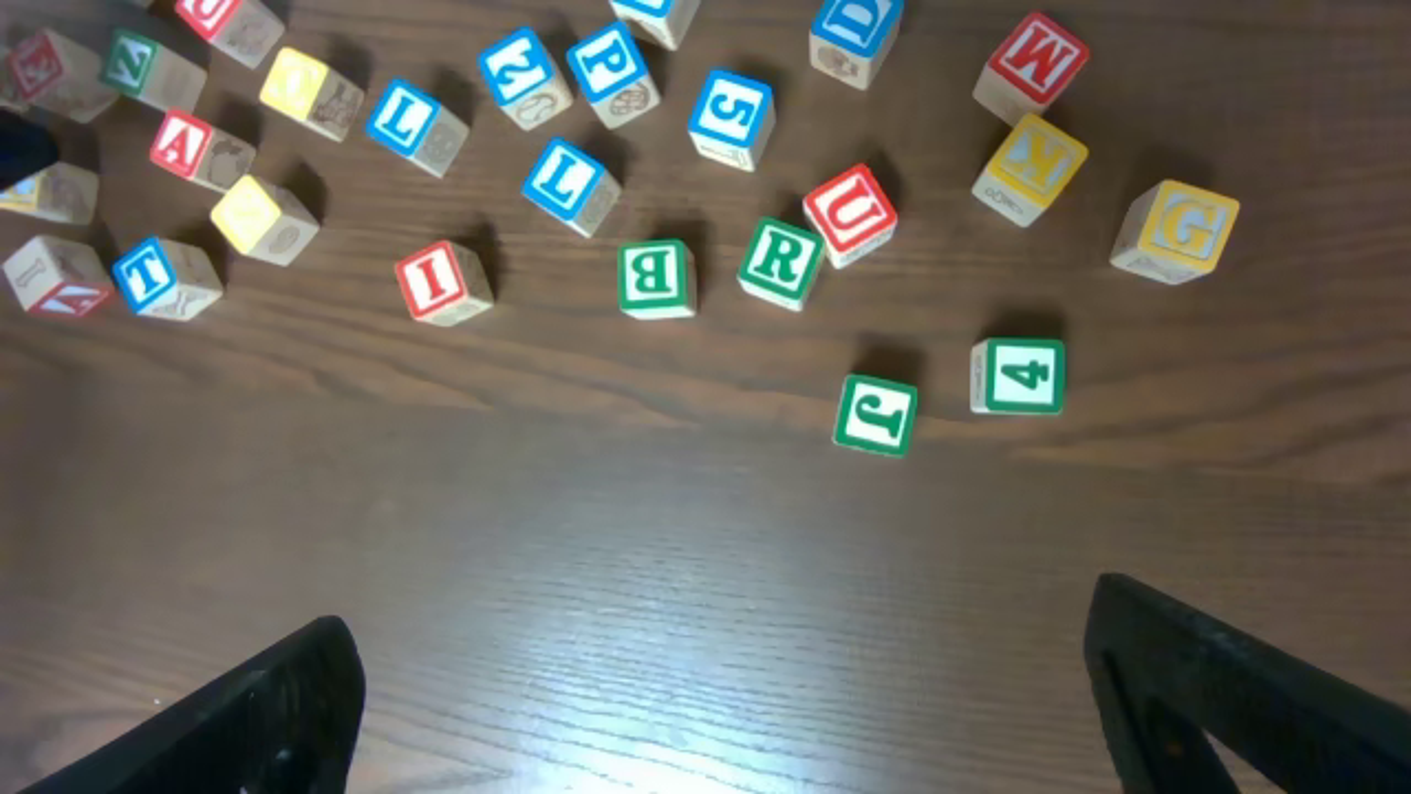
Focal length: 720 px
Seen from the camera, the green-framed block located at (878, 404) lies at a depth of 29.9cm.
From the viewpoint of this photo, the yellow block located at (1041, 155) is 29.0cm away.
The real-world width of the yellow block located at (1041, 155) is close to 2.9cm.
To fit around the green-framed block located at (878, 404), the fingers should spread 3.1cm.
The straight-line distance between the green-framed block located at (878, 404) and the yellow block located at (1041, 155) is 12.1cm.
